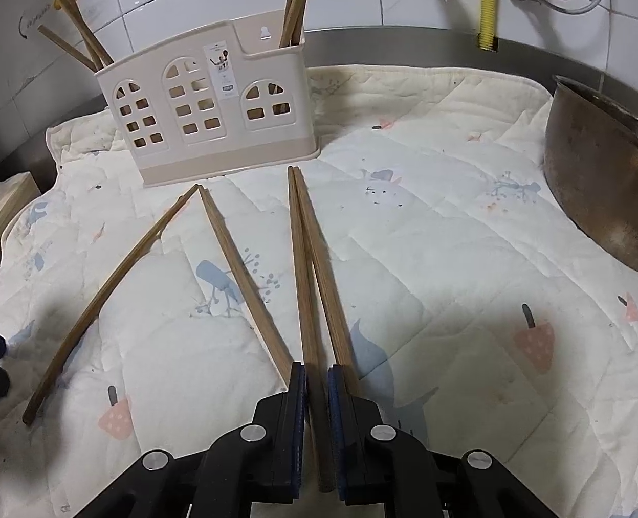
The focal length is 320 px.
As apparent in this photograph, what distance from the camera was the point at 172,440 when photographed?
4.48 inches

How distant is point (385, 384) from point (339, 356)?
0.077 feet

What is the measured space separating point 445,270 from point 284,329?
9.3 centimetres

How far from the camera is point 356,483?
6.0 cm

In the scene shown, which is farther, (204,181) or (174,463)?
(204,181)

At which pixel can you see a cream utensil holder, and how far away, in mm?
(210, 116), 243 mm

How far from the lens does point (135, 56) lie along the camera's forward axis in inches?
7.59

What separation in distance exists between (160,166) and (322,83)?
19.5cm

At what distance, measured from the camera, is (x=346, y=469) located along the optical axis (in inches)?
2.54

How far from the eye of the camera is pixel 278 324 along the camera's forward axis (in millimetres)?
153

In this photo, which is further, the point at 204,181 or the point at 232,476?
the point at 204,181

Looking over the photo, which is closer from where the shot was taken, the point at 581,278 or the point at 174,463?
the point at 174,463

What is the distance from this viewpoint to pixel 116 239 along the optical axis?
9.36 inches

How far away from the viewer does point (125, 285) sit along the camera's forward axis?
0.192 metres

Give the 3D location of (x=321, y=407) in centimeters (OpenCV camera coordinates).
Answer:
(0.1, 5.9, 11.5)

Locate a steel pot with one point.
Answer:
[620,192]

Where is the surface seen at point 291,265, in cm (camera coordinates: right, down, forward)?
(-1.6, 0.4, 18.2)

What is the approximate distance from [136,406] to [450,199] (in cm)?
23.8

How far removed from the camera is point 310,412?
0.114 meters
